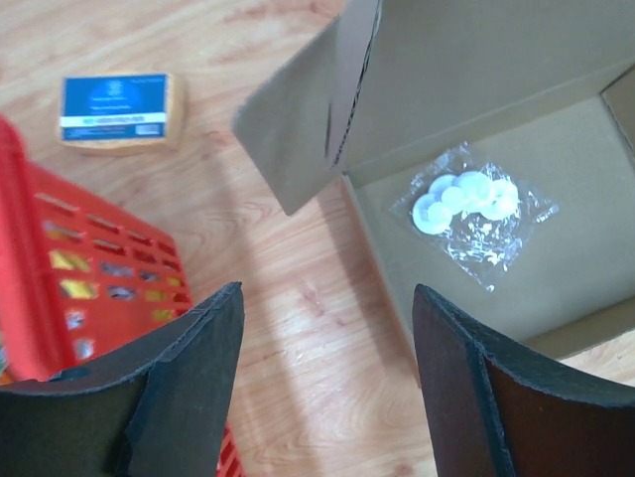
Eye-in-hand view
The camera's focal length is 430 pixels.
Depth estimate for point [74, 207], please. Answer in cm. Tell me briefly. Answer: The estimated depth of point [74, 207] from the camera is 24.0 centimeters.
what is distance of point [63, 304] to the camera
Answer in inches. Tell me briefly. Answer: The depth of point [63, 304] is 7.2 inches.
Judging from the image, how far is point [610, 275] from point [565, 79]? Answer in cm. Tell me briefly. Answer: Straight-line distance, point [610, 275] to point [565, 79]: 17.7 centimeters.
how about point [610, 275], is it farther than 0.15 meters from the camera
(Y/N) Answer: Y.
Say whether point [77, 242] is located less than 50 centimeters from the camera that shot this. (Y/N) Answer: Y.
